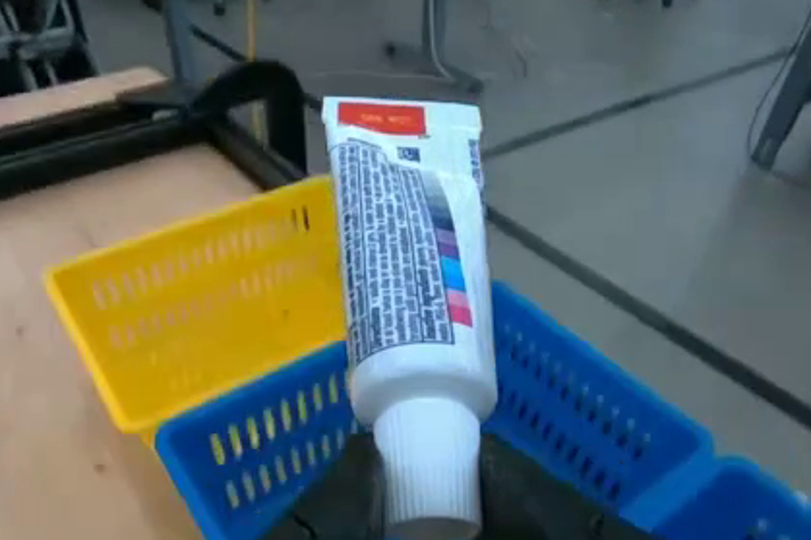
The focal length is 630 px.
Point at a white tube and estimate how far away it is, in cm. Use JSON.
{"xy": [405, 161], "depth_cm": 12.7}
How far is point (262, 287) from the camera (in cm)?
33.8
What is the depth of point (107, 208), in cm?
43.1
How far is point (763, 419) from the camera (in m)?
1.402
